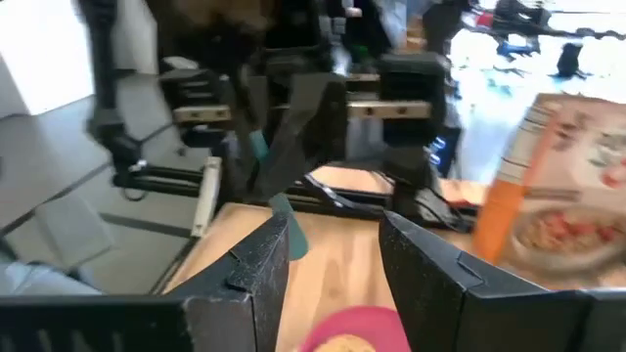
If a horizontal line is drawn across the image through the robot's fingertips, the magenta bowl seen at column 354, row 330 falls below it.
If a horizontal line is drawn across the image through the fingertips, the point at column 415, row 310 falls below it.
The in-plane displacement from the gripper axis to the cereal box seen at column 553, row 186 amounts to 29.0 centimeters right and 10.1 centimeters down.
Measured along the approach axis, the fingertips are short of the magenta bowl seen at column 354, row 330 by 21.6 centimeters.
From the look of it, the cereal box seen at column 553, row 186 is 40.9 centimeters from the camera.
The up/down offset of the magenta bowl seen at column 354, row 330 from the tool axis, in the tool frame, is 27.4 centimeters down.
